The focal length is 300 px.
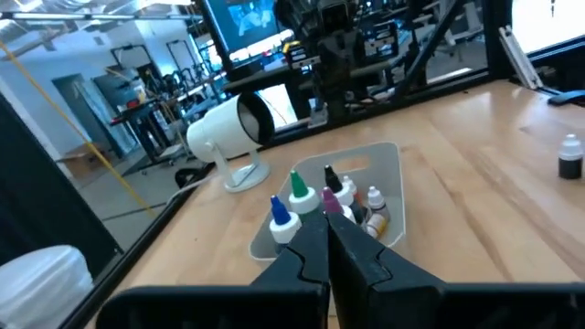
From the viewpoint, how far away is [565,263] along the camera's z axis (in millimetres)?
246

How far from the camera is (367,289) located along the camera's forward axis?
0.06 meters

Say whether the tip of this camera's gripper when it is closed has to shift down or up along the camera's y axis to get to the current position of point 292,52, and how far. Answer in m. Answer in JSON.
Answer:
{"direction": "up", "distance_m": 0.215}

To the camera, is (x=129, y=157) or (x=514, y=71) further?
(x=129, y=157)

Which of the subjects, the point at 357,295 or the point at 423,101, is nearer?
the point at 357,295

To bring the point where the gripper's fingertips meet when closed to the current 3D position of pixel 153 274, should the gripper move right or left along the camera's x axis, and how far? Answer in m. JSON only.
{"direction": "left", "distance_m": 0.227}

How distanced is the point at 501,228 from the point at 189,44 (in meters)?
5.25

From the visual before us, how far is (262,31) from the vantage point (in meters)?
1.38

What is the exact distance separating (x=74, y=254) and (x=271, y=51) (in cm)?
129.2

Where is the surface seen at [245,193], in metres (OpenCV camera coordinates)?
(-0.099, 0.051, 0.597)

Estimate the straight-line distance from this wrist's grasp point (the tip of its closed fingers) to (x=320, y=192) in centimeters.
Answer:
31.7

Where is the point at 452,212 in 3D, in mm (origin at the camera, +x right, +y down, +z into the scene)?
(184, 52, 344)

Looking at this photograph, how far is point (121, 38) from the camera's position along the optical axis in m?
4.78

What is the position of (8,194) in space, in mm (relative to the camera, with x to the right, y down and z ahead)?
(-1723, 158, 1766)

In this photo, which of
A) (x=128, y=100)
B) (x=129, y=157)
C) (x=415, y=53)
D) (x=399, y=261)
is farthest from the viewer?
(x=129, y=157)

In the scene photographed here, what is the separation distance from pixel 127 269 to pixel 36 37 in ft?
17.07

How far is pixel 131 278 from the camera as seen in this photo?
1.524 feet

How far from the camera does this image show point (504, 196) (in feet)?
1.10

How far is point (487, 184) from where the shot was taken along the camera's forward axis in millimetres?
365

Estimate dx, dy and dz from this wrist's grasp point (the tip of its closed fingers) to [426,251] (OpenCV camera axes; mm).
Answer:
(127, 69, 198)

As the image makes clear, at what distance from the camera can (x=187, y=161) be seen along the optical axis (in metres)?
4.00

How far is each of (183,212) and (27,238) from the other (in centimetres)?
187.3

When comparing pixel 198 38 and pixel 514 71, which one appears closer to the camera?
pixel 514 71

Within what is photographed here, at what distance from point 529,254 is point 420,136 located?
0.31m

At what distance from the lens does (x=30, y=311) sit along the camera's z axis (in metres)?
1.14

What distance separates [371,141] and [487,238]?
337 millimetres

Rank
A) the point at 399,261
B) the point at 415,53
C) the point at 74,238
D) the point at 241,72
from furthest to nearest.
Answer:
the point at 74,238 → the point at 241,72 → the point at 415,53 → the point at 399,261
